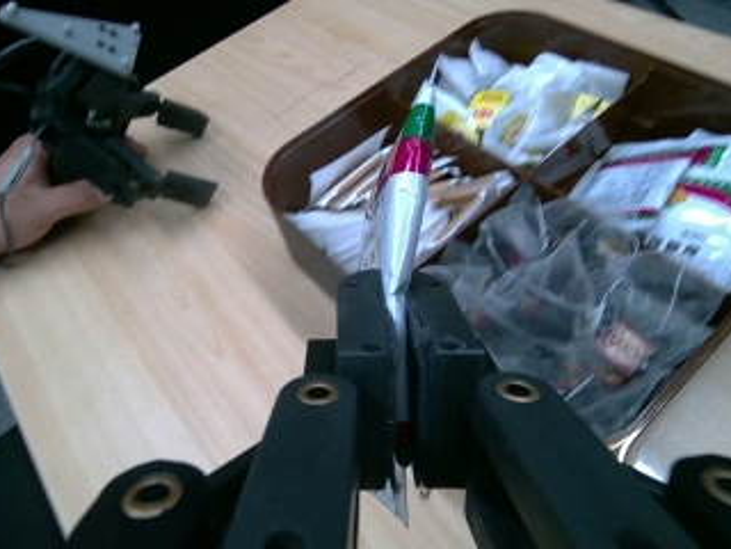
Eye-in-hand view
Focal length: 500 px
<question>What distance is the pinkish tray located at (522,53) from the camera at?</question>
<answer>Pinkish tray not visible</answer>
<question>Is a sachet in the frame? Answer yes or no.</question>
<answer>Yes</answer>
